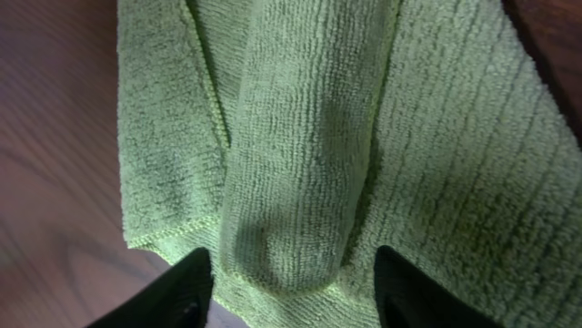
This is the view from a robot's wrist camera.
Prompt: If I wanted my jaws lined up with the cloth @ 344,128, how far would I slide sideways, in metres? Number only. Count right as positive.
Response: 0.018

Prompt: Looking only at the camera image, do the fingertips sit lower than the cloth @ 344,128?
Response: yes

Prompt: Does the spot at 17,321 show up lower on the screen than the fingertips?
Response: yes

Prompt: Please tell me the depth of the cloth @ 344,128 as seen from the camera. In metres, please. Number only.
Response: 0.093

